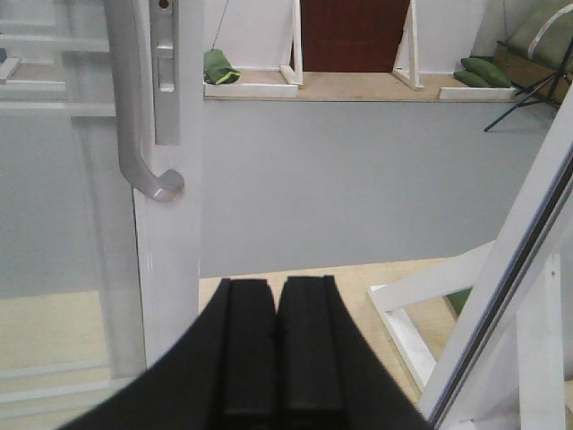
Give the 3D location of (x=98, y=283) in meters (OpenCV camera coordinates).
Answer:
(-0.233, 0.115, 0.574)

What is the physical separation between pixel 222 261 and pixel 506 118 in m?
2.31

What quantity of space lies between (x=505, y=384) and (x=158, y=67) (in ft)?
3.25

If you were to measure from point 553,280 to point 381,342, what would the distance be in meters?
0.61

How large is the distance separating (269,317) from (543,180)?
752 mm

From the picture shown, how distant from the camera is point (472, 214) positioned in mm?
1927

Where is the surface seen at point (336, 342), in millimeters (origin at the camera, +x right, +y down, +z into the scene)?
(11, 29, 86)

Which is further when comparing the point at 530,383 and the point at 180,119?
the point at 530,383

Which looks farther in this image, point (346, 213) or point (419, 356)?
point (346, 213)

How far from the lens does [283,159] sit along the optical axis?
7.118ft

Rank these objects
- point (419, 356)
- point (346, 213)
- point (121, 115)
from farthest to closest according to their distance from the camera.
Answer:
point (346, 213) → point (419, 356) → point (121, 115)

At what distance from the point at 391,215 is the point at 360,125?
2.933 ft

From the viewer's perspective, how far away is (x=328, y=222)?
69.75 inches

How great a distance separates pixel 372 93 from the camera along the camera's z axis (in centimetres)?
309.7

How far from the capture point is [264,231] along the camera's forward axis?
1677 mm

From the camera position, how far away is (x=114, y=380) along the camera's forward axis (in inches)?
26.74

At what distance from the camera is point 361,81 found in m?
3.30

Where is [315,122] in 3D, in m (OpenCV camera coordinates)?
(0.211, -0.422, 2.595)

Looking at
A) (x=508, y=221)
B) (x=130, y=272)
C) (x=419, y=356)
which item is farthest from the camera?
(x=419, y=356)

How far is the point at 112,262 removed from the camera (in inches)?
21.78

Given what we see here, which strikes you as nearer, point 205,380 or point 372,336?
point 205,380

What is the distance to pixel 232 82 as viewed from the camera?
274.0cm

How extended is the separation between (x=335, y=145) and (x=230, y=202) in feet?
2.60
